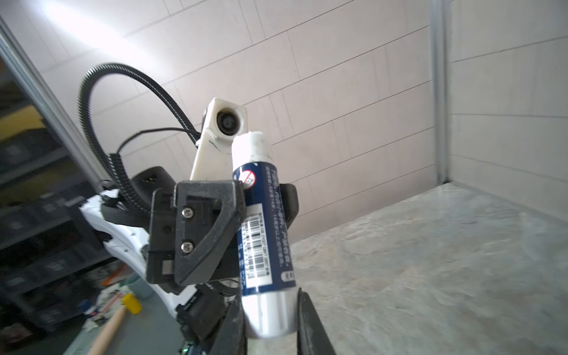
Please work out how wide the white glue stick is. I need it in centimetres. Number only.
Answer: 2.3
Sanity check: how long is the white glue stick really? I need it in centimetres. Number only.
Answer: 8.9
